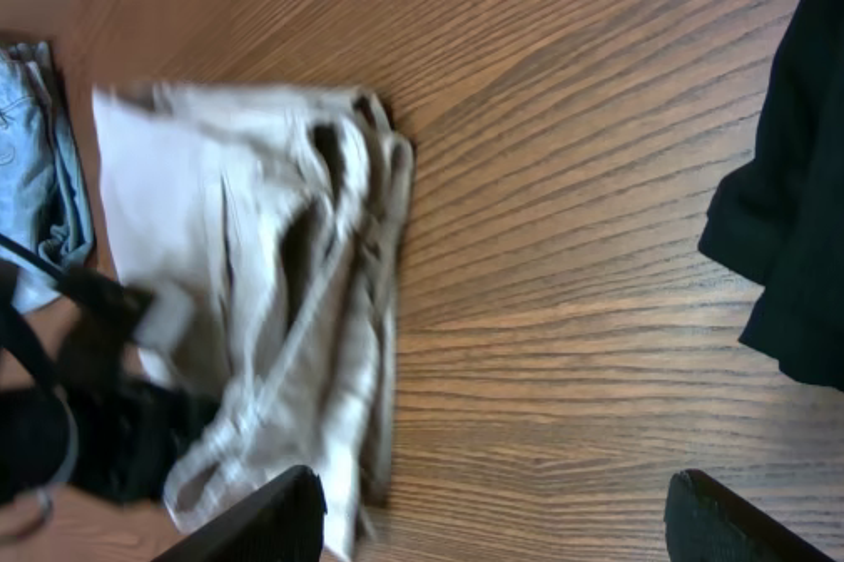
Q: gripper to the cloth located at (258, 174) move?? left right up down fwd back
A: left: 13.9 cm, then up: 0.6 cm, then forward: 24.6 cm
